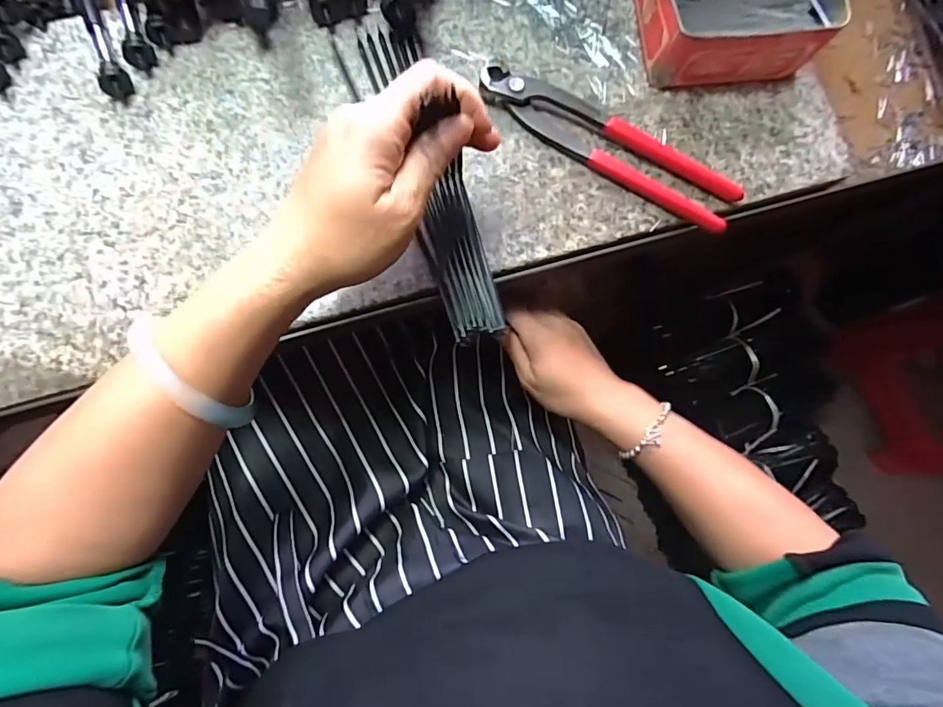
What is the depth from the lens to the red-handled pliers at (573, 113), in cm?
34.0
